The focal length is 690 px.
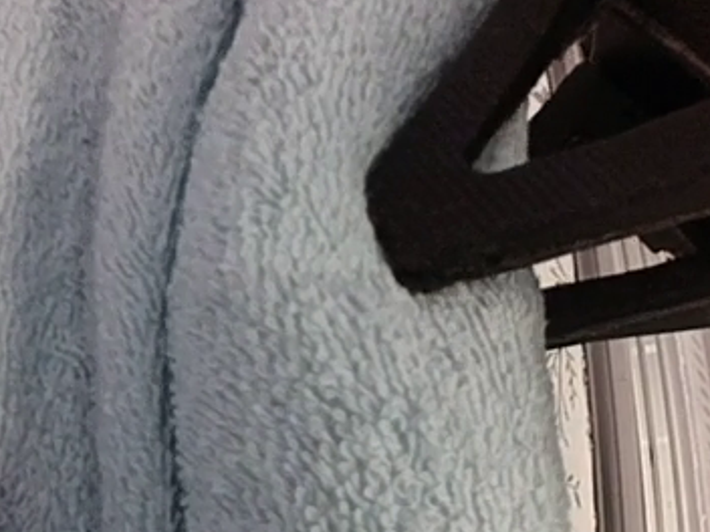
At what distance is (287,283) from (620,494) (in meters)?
0.208

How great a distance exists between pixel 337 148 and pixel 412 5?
0.028 metres

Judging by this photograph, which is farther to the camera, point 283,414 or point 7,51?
point 7,51

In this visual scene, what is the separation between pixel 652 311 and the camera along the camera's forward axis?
0.383 feet

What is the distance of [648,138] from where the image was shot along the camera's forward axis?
0.079m

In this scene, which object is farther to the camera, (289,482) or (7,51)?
(7,51)

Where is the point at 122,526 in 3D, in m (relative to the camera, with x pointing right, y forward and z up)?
(-0.030, 0.081, -0.033)

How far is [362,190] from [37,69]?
61 mm

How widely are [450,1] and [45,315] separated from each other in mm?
76

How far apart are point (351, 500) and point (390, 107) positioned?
0.167 ft

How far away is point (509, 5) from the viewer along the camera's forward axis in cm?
9.2

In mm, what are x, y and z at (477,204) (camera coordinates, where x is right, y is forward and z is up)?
(15, 82, 8)

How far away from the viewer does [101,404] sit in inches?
3.51

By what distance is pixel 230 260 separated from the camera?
0.081 metres

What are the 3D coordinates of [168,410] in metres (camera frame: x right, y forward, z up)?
(-0.025, 0.088, -0.019)

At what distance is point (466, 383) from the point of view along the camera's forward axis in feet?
0.258

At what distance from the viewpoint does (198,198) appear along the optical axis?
3.43 inches

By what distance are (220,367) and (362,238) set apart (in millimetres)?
23

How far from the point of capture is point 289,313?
7.7 centimetres

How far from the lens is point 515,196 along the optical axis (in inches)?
3.21

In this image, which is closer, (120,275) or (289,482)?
(289,482)
